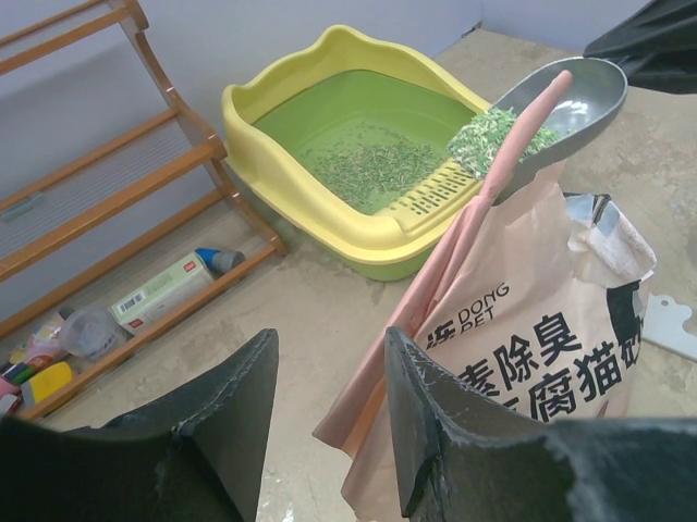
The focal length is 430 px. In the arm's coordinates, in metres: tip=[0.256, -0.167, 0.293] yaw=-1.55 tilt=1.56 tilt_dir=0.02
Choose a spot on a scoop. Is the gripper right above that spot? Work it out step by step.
Scoop: at (591, 102)
Where the gripper would land: (410, 509)
Error right in the picture ≈ 0.190 m
Error up in the picture ≈ 0.238 m
Picture right, in the arm's axes = (cos(yaw), sin(yaw)) = (cos(-1.55), sin(-1.55)) = (0.021, -1.000)
Picture up, in the arm's axes = (-sin(yaw), cos(yaw)) = (1.000, 0.021)
Move = error right × picture right + error up × picture up = 0.190 × (0.021, -1.000) + 0.238 × (1.000, 0.021) = (0.242, -0.185) m
New position = tip + move = (0.256, -0.167) + (0.242, -0.185) = (0.498, -0.352) m
Length of the move = √(0.242² + (-0.185)²) = 0.305 m
Lined up (within 0.02 m)? 0.305 ≥ 0.02, so no
